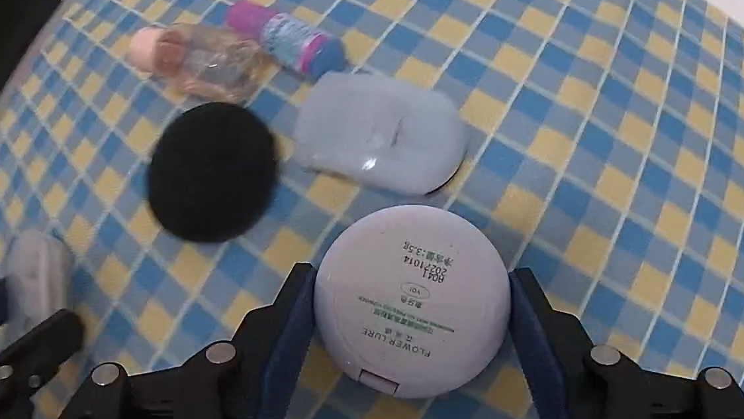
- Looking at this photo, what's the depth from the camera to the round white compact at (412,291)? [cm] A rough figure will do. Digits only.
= 11
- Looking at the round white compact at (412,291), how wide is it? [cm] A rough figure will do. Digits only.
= 6
